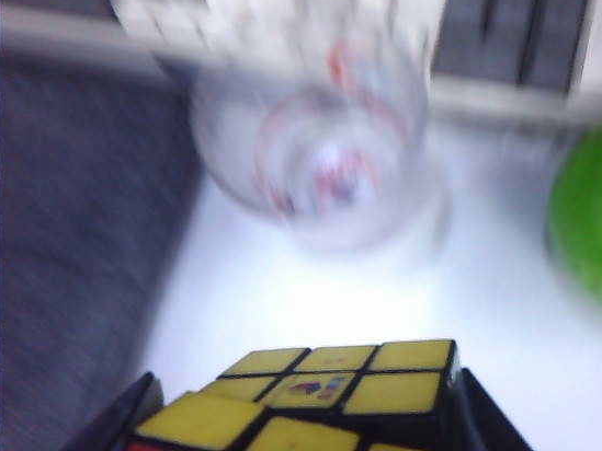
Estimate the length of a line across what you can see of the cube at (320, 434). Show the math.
Actual size ~ 1.7 cm
Edge pixels: (259, 434), (355, 434)
Size in the image = 355 - 259 = 96 px
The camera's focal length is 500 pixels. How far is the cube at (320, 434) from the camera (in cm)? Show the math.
Distance from the camera = focal length * actual size / size in the image = 500 * 1.7 / 96 = 8.9 cm
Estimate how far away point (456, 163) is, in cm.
25.4
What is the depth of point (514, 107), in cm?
22.0
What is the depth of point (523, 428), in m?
0.217
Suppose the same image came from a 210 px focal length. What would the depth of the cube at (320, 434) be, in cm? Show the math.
Distance from the camera = focal length * actual size / size in the image = 210 * 1.7 / 96 = 3.7 cm
